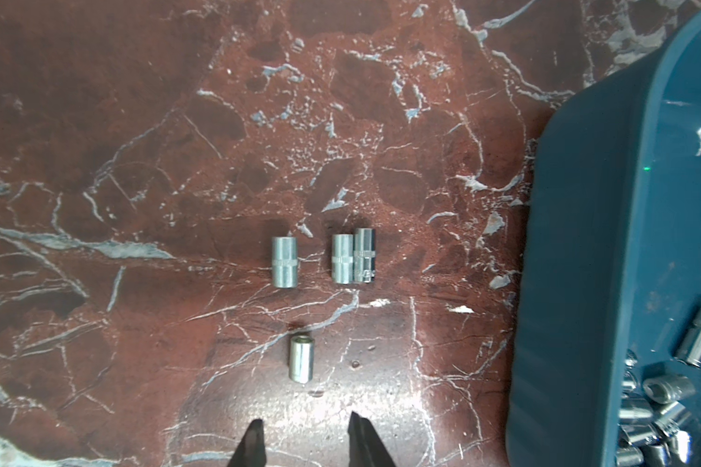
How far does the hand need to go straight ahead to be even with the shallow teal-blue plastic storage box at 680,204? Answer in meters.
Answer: 0.124
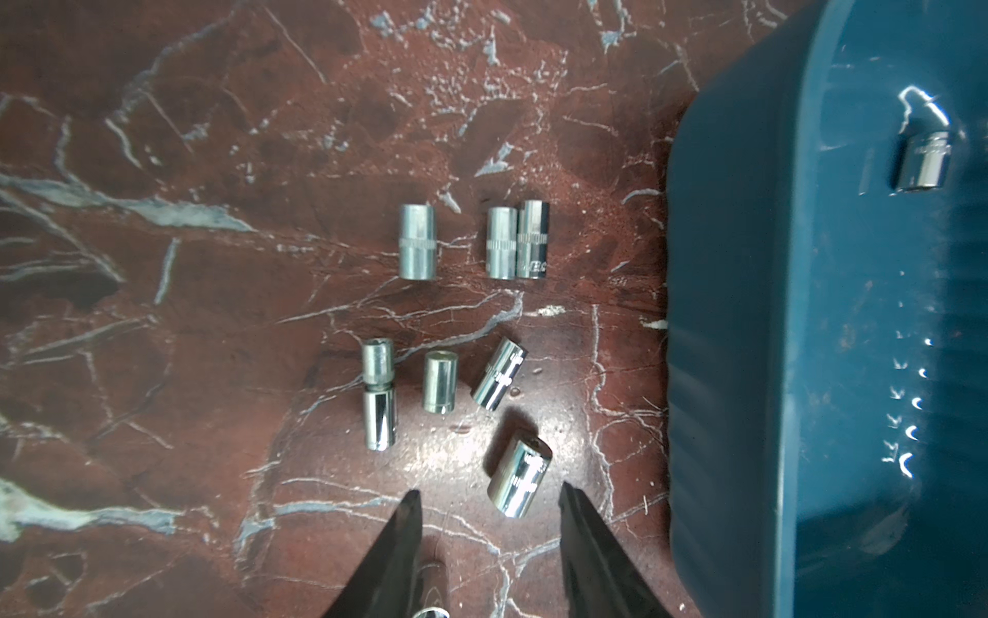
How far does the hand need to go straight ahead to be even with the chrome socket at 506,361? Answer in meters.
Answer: 0.044
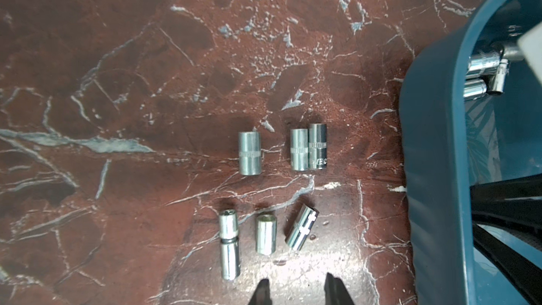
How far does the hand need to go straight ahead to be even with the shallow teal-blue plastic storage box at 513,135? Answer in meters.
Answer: 0.108
